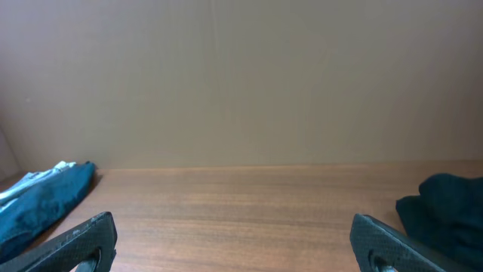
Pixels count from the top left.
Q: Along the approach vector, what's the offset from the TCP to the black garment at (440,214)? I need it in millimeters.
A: 177 millimeters
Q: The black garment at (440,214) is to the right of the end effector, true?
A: Yes
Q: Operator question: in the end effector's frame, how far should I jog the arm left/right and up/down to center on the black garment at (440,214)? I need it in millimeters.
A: Right 263 millimeters, down 155 millimeters
